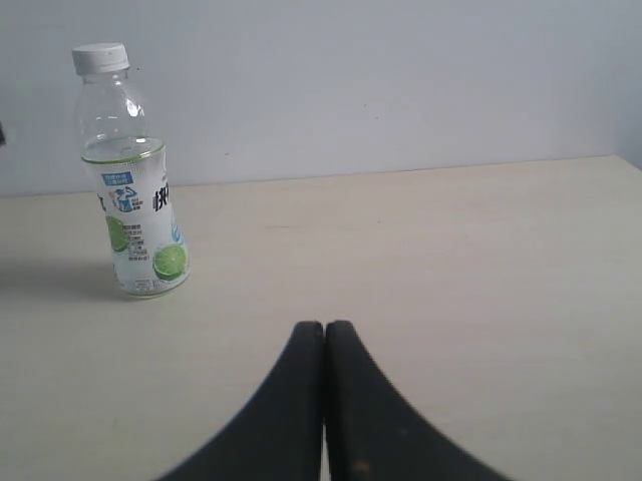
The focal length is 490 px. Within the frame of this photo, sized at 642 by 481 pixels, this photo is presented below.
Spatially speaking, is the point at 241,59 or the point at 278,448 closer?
the point at 278,448

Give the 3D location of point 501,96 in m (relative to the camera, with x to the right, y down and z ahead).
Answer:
(0.248, -0.170, 0.681)

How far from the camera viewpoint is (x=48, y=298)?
19.26 inches

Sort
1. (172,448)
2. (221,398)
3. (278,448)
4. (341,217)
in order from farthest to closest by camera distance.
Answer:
(341,217)
(221,398)
(172,448)
(278,448)

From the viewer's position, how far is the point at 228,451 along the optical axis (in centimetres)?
6.7

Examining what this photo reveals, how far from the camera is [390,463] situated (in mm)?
64

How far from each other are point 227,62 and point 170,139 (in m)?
0.137

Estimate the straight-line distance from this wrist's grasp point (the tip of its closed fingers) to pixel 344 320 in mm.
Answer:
328

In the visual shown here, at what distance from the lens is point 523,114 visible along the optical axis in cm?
69.8

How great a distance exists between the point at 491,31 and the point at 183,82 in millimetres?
399

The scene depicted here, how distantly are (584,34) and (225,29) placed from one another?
1.499ft

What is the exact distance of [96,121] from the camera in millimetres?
393

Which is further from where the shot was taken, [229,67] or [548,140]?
[548,140]

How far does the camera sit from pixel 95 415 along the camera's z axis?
1.189 ft

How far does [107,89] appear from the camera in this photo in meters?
0.391

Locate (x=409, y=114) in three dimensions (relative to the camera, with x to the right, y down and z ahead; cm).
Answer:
(12.5, -14.7, 68.5)

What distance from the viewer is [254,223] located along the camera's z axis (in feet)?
1.999

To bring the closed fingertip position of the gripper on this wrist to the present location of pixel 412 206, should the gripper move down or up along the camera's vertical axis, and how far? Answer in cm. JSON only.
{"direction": "up", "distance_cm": 5.1}

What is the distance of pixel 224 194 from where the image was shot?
686mm

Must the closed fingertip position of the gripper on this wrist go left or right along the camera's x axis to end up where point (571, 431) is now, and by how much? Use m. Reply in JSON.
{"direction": "right", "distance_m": 0.167}

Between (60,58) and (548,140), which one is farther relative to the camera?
(548,140)

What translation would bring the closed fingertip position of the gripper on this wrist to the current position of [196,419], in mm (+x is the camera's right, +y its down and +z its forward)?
(-90, 108, 236)

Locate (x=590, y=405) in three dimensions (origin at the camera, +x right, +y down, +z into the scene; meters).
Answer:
(0.192, 0.131, 0.354)

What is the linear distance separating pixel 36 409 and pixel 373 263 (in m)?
0.321

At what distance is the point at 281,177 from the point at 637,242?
1.474ft

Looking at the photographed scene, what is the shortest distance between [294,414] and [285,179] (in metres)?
0.653

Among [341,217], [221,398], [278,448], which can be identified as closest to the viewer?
[278,448]
